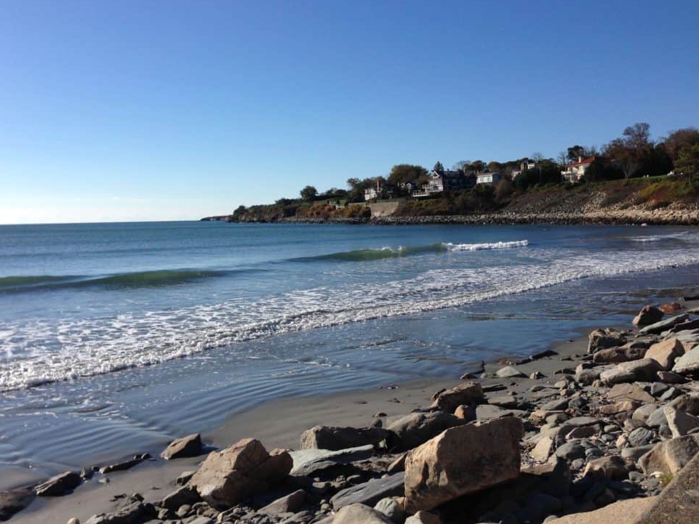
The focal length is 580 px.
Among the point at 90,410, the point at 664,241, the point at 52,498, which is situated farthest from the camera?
the point at 664,241

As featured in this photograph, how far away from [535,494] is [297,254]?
144 feet

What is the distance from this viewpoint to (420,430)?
585 centimetres

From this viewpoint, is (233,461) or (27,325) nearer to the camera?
(233,461)

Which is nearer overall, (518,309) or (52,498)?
(52,498)

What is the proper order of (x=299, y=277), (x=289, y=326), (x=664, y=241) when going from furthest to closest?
(x=664, y=241) > (x=299, y=277) > (x=289, y=326)

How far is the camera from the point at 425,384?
8.84m

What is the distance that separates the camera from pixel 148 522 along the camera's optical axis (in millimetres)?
4825

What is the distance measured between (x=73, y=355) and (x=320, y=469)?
315 inches

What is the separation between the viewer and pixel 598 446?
5.17 m

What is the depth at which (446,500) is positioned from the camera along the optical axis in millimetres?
4014

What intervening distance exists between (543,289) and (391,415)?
13.6 meters

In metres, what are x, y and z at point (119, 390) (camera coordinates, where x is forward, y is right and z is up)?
(9.04, -3.59, -2.01)

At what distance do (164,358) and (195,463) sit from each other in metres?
5.14

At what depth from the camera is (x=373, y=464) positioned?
543cm

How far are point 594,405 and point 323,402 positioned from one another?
3.48m

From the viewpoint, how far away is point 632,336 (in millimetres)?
11289

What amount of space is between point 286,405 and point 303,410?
0.40m

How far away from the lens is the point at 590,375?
8.17m

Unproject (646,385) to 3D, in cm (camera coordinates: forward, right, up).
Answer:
(700, 355, -148)

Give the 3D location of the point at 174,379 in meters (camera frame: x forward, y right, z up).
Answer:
(9.54, -2.88, -1.94)

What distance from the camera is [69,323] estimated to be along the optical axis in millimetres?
15361

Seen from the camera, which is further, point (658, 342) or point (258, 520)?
point (658, 342)
